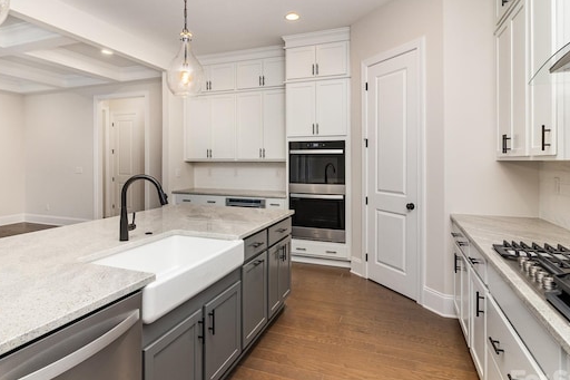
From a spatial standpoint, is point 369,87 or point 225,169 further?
point 225,169

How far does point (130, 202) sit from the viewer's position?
6.56 metres

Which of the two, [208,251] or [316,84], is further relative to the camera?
[316,84]

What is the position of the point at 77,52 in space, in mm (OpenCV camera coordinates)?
(-3065, -2015, 4900)

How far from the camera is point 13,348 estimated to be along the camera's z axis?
2.48 feet

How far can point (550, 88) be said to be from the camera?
6.18ft

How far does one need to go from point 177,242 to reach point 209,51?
12.2 feet

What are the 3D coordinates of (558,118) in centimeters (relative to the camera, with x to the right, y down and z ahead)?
(141, -37, 184)

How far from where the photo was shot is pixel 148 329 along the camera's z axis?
126 centimetres

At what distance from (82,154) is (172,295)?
20.6 ft

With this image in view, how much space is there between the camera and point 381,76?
12.0ft

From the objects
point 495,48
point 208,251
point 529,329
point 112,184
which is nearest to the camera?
point 529,329

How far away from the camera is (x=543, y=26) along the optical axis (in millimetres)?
1925

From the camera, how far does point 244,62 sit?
4963 millimetres

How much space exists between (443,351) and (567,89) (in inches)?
69.5

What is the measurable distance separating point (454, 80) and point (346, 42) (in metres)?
1.63

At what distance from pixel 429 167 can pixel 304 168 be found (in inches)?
64.2

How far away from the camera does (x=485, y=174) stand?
2.91m

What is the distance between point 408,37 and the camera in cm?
333

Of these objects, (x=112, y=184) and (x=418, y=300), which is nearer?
(x=418, y=300)

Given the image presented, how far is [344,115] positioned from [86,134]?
5052mm

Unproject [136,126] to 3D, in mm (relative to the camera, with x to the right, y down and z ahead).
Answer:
(-2925, -1242, 6546)

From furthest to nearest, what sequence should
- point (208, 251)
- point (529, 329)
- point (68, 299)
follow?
point (208, 251), point (529, 329), point (68, 299)
